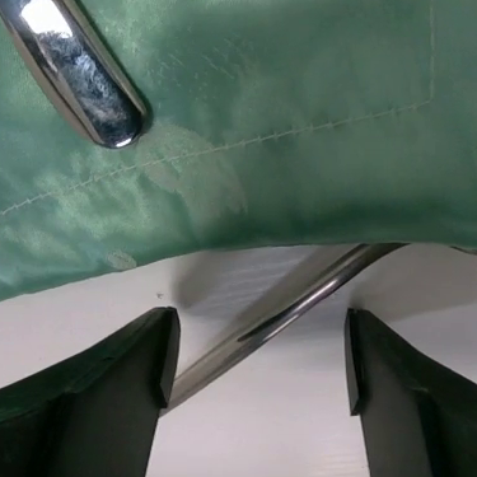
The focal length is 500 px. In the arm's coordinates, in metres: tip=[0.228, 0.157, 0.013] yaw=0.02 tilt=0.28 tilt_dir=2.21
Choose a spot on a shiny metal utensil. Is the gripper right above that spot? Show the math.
Shiny metal utensil: pixel (66, 56)
Going straight down, the gripper lands at: (262, 314)
Error right in the picture ~ -0.036 m
Error up in the picture ~ 0.077 m
Picture right, in the arm's axes = (cos(yaw), sin(yaw)) = (cos(0.02), sin(0.02)) = (1.000, 0.020)
Picture up, in the arm's axes = (-sin(yaw), cos(yaw)) = (-0.020, 1.000)
Move = error right * picture right + error up * picture up = -0.036 * (1.000, 0.020) + 0.077 * (-0.020, 1.000) = (-0.038, 0.076) m
Goal = tip + move = (0.228, 0.157) + (-0.038, 0.076) = (0.190, 0.233) m
Length of the move = sqrt((-0.038)**2 + 0.076**2) = 0.085 m
Lined up (within 0.02 m)? 0.085 >= 0.02, so no
